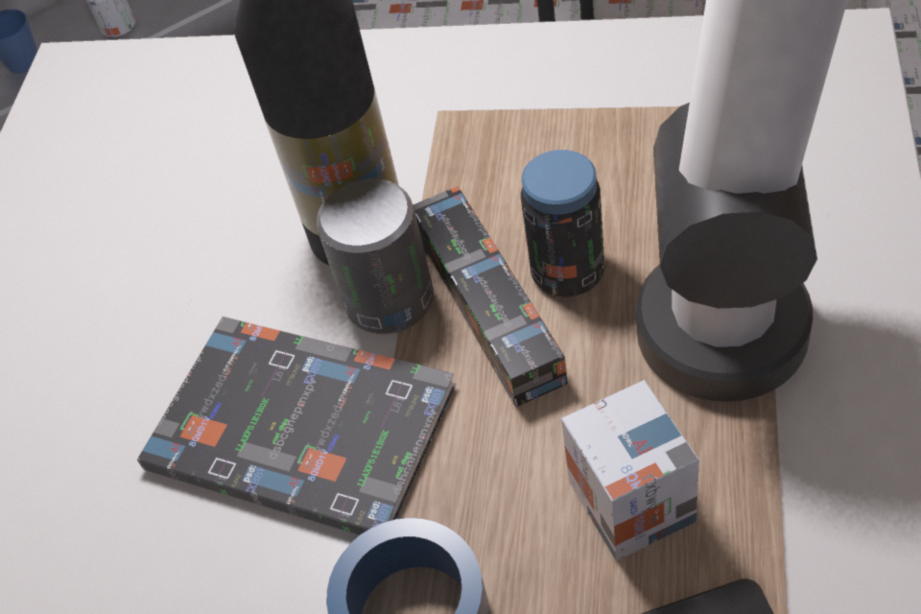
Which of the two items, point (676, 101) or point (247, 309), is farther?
point (676, 101)

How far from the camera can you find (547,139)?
1063 mm

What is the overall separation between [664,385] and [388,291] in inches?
8.70

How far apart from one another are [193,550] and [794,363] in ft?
1.50

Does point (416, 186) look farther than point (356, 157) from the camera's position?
Yes

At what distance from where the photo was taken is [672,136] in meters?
0.79

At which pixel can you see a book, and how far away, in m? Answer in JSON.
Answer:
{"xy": [300, 425], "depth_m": 0.893}

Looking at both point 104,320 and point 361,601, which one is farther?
point 104,320

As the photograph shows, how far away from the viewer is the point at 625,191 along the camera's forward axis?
39.87 inches

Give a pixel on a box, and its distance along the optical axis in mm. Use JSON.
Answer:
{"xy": [631, 469], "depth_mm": 752}

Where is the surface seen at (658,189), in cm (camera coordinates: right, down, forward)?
(13.3, -7.9, 79.7)

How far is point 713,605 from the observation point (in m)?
0.77

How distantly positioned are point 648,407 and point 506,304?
170 millimetres

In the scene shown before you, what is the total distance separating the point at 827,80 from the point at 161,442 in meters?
0.66

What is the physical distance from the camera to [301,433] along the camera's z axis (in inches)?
34.99

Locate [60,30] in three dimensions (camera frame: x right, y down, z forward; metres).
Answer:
(-0.772, -0.535, 2.290)

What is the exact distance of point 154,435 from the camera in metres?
0.91

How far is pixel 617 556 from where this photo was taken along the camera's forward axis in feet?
2.64

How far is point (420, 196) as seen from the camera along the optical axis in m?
1.04
